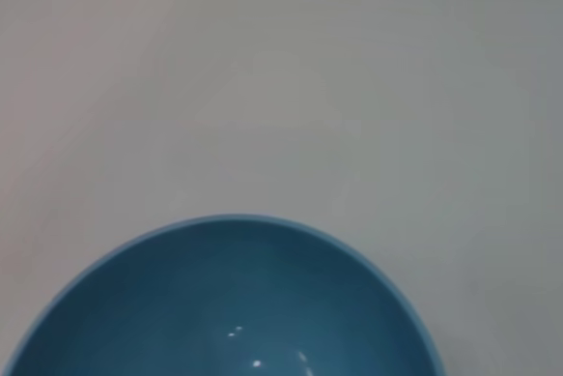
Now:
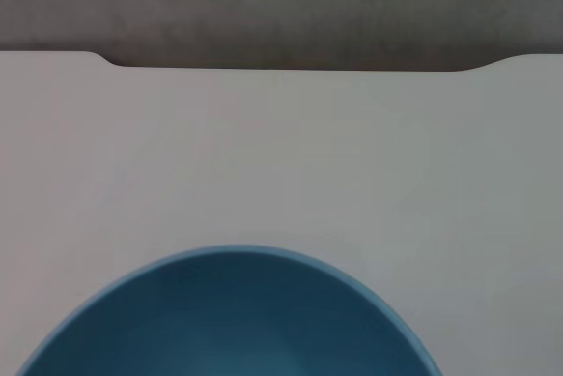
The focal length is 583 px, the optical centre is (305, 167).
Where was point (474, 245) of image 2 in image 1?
[532, 180]
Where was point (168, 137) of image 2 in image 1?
[209, 25]
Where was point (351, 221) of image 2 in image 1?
[401, 140]
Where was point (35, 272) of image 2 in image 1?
[65, 148]
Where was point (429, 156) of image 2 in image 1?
[490, 81]
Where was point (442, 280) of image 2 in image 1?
[495, 213]
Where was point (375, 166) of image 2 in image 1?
[431, 85]
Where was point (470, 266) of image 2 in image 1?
[526, 202]
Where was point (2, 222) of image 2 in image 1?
[30, 92]
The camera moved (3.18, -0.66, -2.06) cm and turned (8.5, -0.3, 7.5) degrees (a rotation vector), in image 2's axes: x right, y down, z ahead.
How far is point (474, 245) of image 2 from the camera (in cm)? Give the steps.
In image 1: (532, 180)
Lens distortion: small
With the camera's turn undone = (532, 180) rotated by (-8.5, 0.3, -7.5) degrees = (543, 237)
Shift in x = 543 - 474 = 69 px
Pixels from centre = 543 - 305 = 238 px
Depth = (focal length · move right - pixels from centre · move ahead) / shift = (583 · 3.18 - 238 · (-2.06)) / 69 = (1853.94 - (-490.28)) / 69 = 2344.22 / 69 = 34.0 cm
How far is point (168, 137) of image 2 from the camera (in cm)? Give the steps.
In image 1: (209, 25)
Lens distortion: small
With the camera's turn undone = (209, 25) rotated by (-8.5, 0.3, -7.5) degrees = (203, 127)
Shift in x = 203 - 168 = 35 px
Pixels from centre = 203 - 305 = -102 px
Depth = (focal length · move right - pixels from centre · move ahead) / shift = (583 · 3.18 - (-102) · (-2.06)) / 35 = (1853.94 - 210.12) / 35 = 1643.82 / 35 = 47.0 cm
